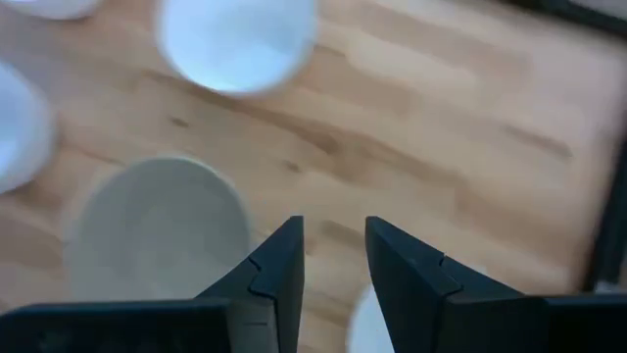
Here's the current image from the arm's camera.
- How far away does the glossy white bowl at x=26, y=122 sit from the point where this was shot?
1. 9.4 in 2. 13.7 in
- 2
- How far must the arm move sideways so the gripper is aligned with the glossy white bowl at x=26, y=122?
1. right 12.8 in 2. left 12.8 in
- 2
